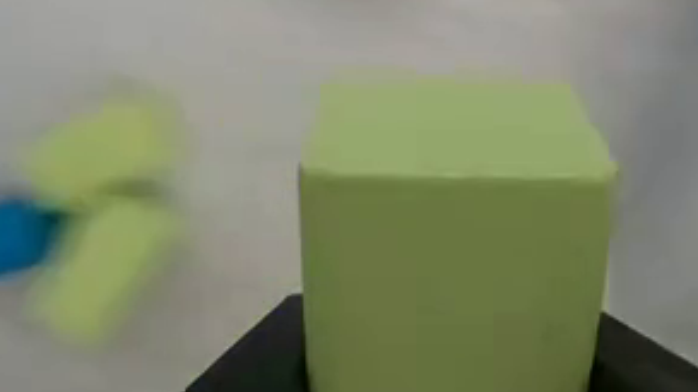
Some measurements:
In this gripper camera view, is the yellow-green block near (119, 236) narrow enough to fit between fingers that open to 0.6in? No.
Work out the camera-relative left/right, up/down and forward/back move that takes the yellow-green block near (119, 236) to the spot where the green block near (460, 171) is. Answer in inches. 4.2 right, 0.6 up, 9.1 back
